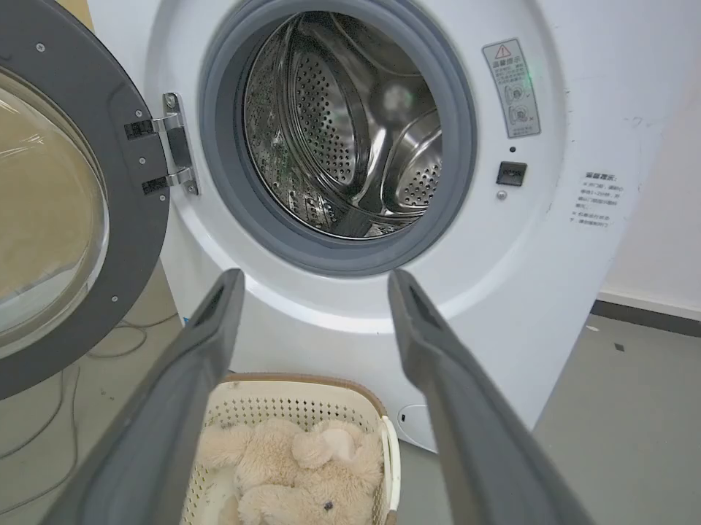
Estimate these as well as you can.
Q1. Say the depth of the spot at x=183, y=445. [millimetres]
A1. 64 mm

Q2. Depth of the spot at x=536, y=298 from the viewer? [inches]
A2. 15 in

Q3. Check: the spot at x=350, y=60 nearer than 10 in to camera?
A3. no

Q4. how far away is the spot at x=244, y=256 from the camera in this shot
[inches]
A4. 21 in

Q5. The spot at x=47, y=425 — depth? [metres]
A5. 0.61 m

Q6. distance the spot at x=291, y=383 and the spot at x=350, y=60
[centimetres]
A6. 60 cm

